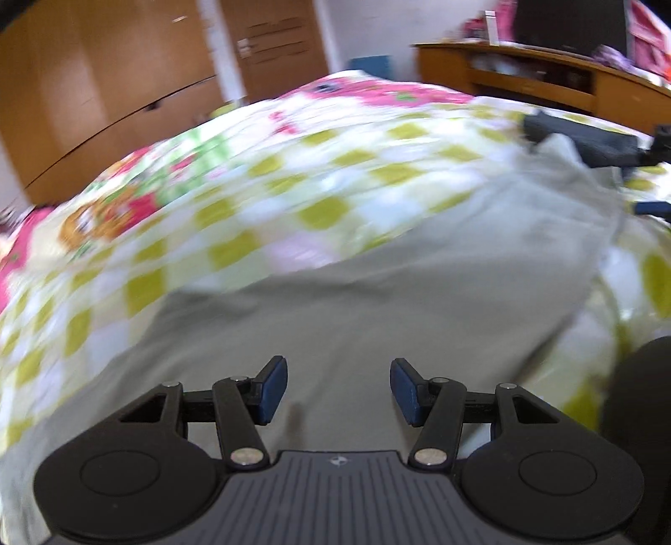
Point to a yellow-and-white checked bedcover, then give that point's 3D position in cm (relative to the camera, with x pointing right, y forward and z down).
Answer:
(235, 218), at (-12.6, 36.7, -8.8)

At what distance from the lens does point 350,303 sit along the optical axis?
234mm

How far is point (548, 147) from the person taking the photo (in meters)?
0.324

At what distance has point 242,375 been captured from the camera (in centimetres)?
19.9

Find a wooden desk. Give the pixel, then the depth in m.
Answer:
(545,80), 0.796 m

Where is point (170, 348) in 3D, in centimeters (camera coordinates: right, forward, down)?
(-13.6, 22.5, 4.8)

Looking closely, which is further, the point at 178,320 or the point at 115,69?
the point at 115,69

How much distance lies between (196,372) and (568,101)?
1.247 metres

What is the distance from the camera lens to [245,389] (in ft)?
0.323

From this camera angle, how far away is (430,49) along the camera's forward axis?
1.113 metres

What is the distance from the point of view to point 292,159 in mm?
477

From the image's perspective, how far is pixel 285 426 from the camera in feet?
0.540

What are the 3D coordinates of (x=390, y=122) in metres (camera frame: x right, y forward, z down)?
(0.097, 0.491, -0.297)

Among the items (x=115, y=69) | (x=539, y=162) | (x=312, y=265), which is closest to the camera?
(x=312, y=265)

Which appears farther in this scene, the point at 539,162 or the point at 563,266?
the point at 539,162

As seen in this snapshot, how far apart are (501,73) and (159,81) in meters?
1.939

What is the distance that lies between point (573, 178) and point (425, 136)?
23.9 centimetres

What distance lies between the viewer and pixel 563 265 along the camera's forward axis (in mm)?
200
